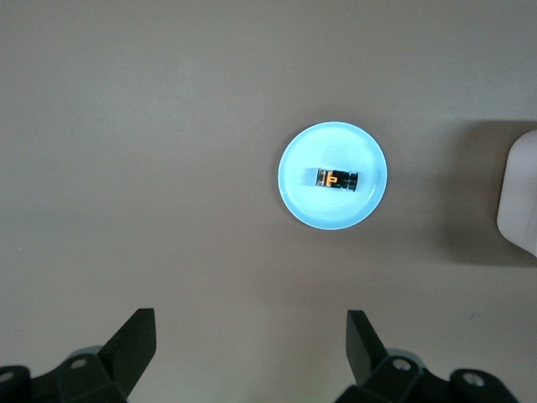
From where the fingers are now, what move reaches the blue plate located at (338,146)? Give all three directions. Use a full sentence.
=> To bring the fingertips to the blue plate located at (338,146), the gripper must move 12.6 cm to the right, 12.8 cm up and 41.1 cm forward.
